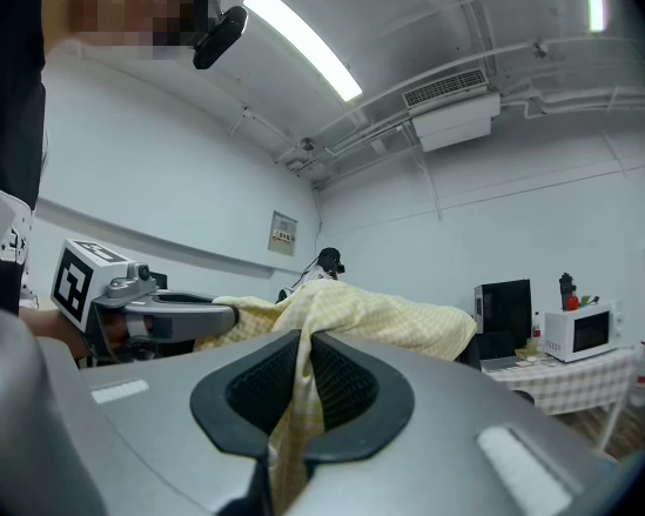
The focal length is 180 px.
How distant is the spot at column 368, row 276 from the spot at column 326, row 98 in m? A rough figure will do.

2.3 meters.

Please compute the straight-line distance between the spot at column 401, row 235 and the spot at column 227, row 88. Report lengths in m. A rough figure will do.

2.7 meters.

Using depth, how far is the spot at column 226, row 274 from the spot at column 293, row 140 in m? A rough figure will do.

1.9 meters.

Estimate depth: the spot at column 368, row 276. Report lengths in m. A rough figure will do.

2.3 meters.

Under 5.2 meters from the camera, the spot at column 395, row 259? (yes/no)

Yes.

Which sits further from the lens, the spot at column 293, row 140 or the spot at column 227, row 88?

The spot at column 293, row 140.

